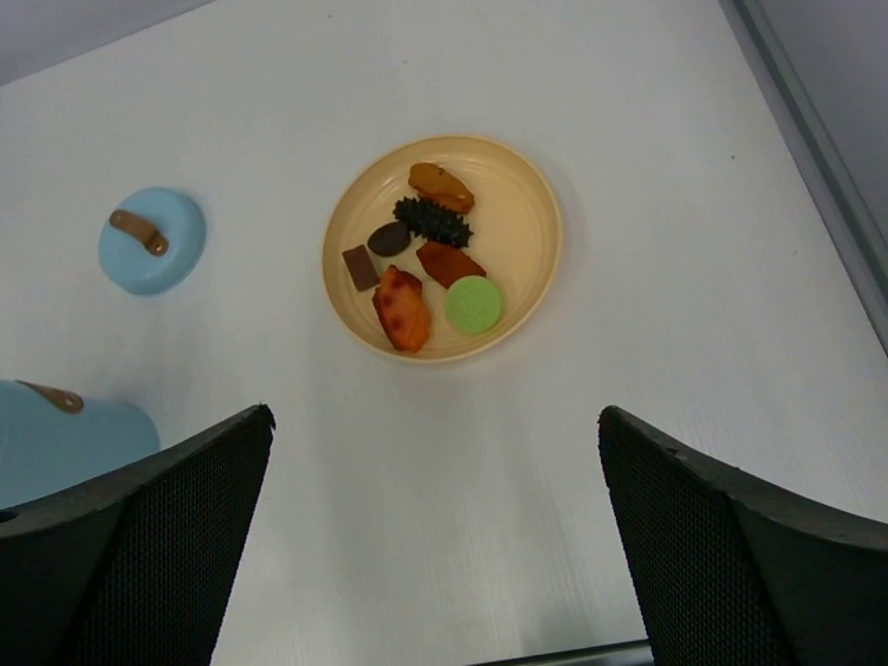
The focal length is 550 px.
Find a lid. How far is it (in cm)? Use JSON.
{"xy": [153, 239], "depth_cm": 50.2}
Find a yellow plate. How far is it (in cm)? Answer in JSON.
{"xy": [514, 218], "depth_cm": 44.7}
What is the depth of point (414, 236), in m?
0.465
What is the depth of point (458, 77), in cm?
50.7
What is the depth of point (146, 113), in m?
0.597
